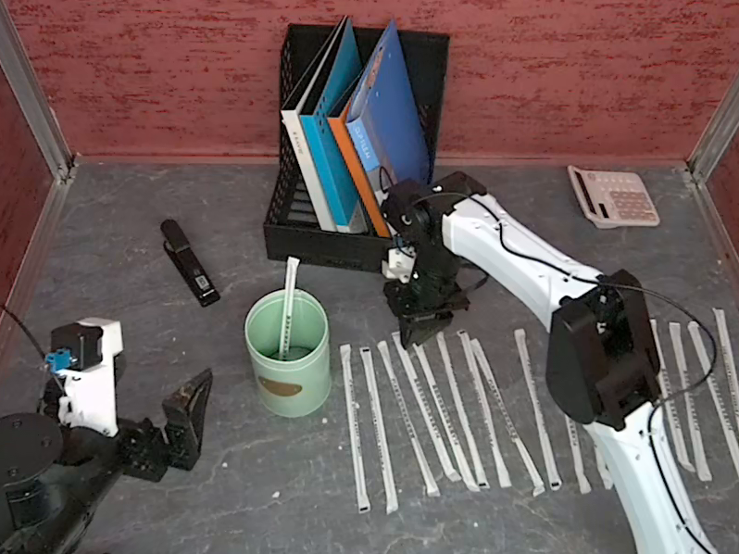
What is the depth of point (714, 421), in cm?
92.6
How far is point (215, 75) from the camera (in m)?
1.117
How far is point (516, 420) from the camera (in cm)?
92.0
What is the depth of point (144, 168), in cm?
122.1
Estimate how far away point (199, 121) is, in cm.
120.0
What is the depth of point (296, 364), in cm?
81.4
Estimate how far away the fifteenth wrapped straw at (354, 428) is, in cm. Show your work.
Endpoints: (343, 343), (366, 514)
Real size ≈ 23.7 cm
Size in pixels = √((366 - 343)² + (514 - 343)²) = 173 px
Focal length ≈ 670 px
Depth = focal length × real size / size in pixels = 670 × 23.7 / 173 = 91.8 cm
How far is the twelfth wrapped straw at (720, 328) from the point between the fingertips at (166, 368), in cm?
82.1
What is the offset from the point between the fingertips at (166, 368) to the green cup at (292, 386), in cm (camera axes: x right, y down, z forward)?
10.2, 7.1, 22.0
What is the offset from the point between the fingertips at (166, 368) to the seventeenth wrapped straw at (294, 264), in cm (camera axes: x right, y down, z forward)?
10.5, -8.8, 20.8
